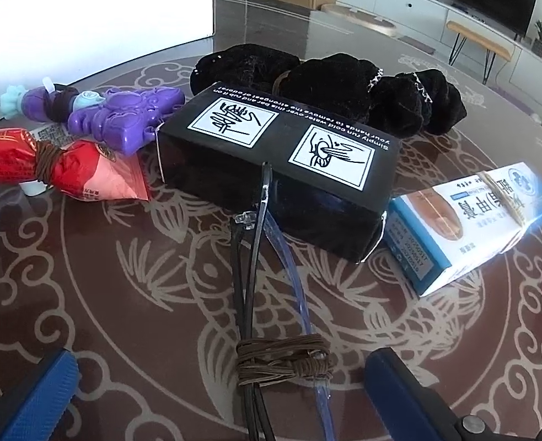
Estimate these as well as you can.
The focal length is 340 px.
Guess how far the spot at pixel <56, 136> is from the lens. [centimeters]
15.8 centimeters
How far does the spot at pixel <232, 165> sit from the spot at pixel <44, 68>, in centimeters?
19.9 centimeters
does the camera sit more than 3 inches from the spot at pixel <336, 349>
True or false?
true
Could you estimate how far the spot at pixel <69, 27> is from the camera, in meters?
0.198 meters
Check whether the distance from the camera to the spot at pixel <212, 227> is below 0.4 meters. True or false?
true
